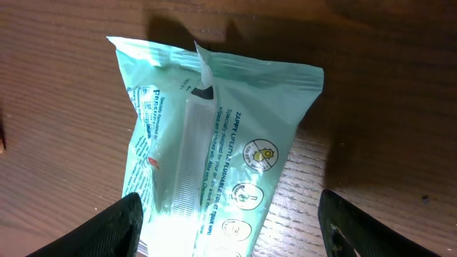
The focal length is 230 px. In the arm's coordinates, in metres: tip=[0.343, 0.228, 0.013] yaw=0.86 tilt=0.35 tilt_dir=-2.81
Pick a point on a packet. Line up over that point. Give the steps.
Packet: at (265, 91)
Spot straight below the gripper: (225, 212)
Offset right in the picture ≈ 0.013 m
Offset up in the picture ≈ 0.049 m
Picture right, in the arm's axes = (cos(yaw), sin(yaw)) = (cos(0.86), sin(0.86)) = (0.652, 0.758)
Picture up, in the arm's axes = (-sin(yaw), cos(yaw)) = (-0.758, 0.652)
Move = offset right × picture right + offset up × picture up = 0.013 × (0.652, 0.758) + 0.049 × (-0.758, 0.652) = (-0.029, 0.042) m
Goal = tip + move = (0.343, 0.228) + (-0.029, 0.042) = (0.314, 0.270) m
Distance to move = √((-0.029)² + 0.042²) = 0.051 m
Lined up already (within 0.02 m)? 0.051 ≥ 0.02, so no
